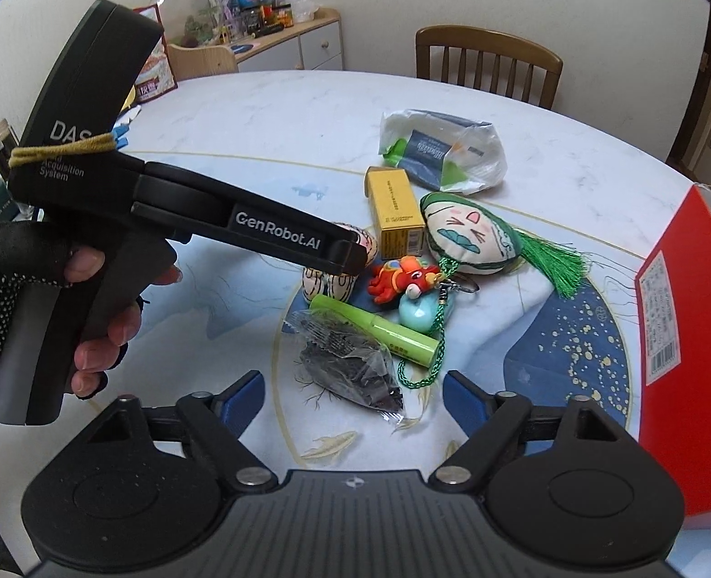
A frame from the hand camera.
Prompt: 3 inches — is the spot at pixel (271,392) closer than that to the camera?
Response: nope

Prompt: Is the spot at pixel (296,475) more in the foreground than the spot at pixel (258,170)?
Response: yep

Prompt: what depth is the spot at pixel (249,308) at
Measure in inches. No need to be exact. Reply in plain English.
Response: That's 9 inches.

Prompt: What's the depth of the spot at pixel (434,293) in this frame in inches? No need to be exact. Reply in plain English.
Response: Approximately 8 inches.

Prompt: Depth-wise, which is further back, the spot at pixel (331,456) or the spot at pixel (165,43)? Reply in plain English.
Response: The spot at pixel (165,43), it's more distant.

